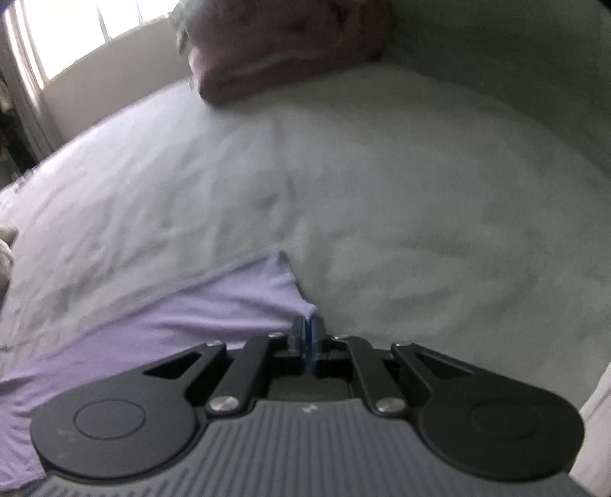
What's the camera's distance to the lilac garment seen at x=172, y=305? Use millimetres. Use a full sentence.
The estimated depth of the lilac garment seen at x=172, y=305 from the camera is 212 millimetres.
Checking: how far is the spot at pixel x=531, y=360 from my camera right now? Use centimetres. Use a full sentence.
In camera coordinates, the spot at pixel x=531, y=360 has a depth of 13.3 centimetres.
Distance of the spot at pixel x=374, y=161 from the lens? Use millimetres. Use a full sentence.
The camera is separated from the spot at pixel x=374, y=161 by 292 millimetres.
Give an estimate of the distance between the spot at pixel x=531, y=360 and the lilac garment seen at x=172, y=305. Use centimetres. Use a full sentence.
The 3D distance between the spot at pixel x=531, y=360 and the lilac garment seen at x=172, y=305 comes to 27.0 centimetres.
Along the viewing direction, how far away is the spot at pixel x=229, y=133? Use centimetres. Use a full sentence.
The spot at pixel x=229, y=133 lies at roughly 42.0 centimetres from the camera.
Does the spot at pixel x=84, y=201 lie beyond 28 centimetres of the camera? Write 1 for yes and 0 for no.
1
